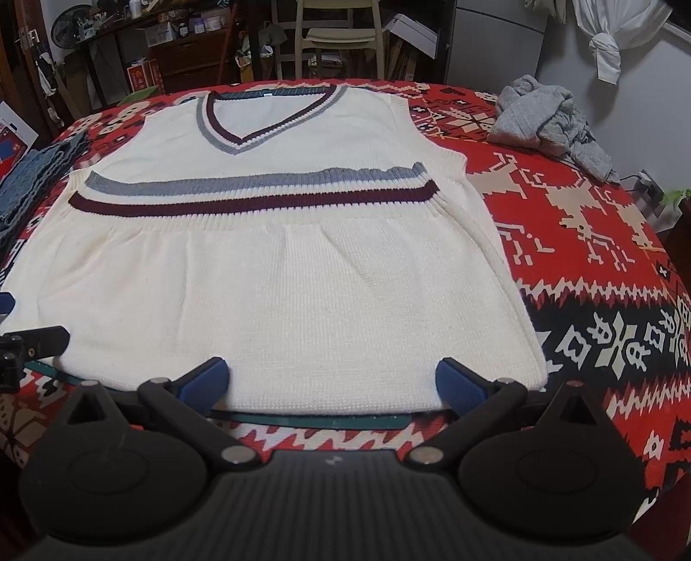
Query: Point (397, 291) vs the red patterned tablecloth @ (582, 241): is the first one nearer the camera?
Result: Yes.
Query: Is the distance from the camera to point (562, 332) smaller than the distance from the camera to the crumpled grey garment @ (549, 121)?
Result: Yes.
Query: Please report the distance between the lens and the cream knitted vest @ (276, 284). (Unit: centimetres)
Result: 18.0 cm.
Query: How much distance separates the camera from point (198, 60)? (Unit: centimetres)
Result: 132.7 cm.
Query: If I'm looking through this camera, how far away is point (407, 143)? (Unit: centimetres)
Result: 28.1 cm.
